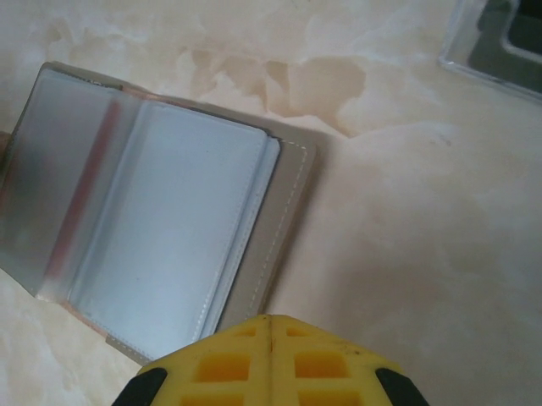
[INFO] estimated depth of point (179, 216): 12.6 cm
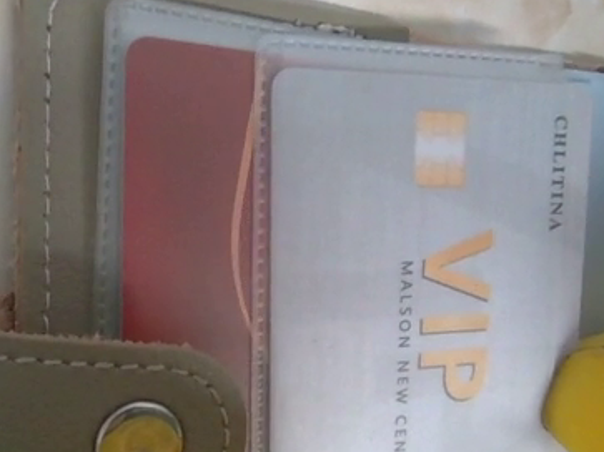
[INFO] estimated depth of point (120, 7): 8.8 cm
